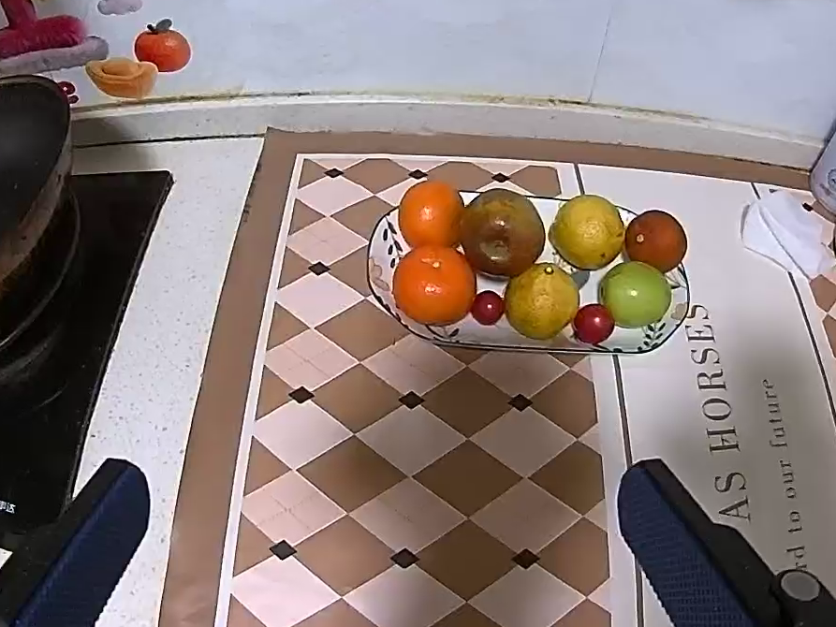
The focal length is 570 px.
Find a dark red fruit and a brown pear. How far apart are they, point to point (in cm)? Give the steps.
Dark red fruit: at (654, 239), depth ≈ 42.5 cm
Brown pear: at (503, 234), depth ≈ 39.8 cm
Offset across the image ≈ 13.5 cm
Depth offset = 42.5 - 39.8 = 2.7 cm
Distance = √(offset across the image² + depth offset²) = √(13.5² + 2.7²) = 13.8 cm
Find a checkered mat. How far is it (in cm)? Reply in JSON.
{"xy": [424, 503], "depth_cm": 37.9}
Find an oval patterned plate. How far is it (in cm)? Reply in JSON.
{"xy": [657, 335], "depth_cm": 42.1}
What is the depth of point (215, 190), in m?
0.554
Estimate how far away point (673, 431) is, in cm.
39.8
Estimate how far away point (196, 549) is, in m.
0.360
